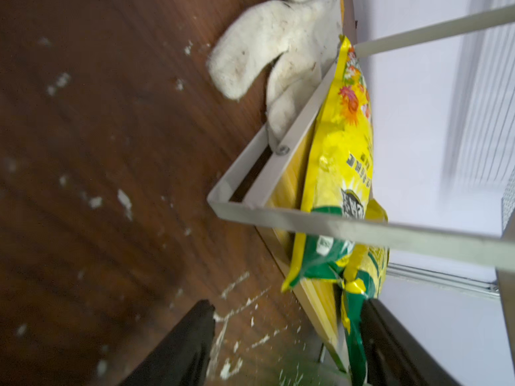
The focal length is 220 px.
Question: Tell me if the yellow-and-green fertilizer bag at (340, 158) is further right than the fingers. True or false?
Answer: true

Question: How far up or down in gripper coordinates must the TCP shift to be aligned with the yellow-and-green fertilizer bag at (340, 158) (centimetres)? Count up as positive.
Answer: 4

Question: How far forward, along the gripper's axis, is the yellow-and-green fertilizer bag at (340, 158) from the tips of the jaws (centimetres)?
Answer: 6

